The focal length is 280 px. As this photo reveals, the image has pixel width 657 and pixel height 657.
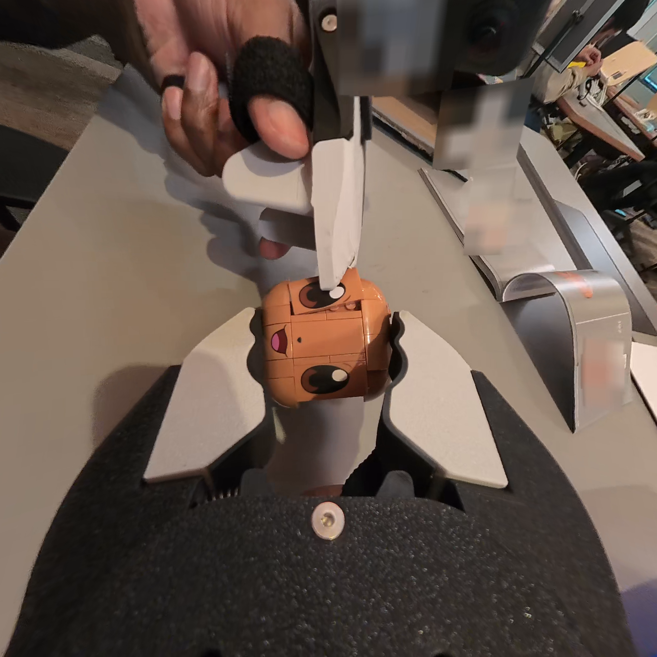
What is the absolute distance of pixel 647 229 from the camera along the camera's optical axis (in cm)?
390.1

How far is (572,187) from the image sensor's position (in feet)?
1.823

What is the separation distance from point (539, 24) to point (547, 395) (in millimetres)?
256

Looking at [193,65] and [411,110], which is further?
[411,110]

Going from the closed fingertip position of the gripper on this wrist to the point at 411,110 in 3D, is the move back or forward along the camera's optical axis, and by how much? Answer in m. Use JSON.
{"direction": "forward", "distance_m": 0.269}

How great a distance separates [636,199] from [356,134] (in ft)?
13.743

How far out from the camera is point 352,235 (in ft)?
0.391

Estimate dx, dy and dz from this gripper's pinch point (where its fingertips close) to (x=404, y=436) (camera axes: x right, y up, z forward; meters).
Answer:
(0.019, -0.036, -0.075)

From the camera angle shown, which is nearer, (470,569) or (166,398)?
(470,569)

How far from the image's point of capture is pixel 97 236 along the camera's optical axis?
16.4cm

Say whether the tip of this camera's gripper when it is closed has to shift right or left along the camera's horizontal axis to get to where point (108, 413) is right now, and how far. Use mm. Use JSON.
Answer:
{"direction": "left", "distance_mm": 103}

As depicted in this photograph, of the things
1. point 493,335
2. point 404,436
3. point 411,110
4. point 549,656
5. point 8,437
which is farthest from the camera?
point 411,110

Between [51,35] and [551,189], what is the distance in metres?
0.671

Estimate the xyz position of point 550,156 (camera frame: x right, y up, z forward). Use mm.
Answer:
(475, 368, 590)

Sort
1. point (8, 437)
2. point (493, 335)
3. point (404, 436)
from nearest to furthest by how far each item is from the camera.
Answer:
point (404, 436) < point (8, 437) < point (493, 335)

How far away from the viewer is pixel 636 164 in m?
2.674

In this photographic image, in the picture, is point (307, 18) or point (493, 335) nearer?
point (307, 18)

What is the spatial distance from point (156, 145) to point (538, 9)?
240 millimetres

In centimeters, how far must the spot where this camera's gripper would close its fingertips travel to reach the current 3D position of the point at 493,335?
19.5

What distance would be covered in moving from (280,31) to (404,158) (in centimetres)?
28.5

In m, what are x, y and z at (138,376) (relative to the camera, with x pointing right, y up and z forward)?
(-0.097, -0.025, 0.141)

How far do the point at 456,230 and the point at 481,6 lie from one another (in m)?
0.208

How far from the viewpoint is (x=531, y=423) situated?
9.00 inches

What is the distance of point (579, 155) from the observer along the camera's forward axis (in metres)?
1.867

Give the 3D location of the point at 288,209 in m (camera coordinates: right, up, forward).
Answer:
(-0.017, 0.050, 0.116)

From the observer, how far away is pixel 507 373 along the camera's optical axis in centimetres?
24.4

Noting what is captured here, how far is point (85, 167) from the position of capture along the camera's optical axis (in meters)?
0.181
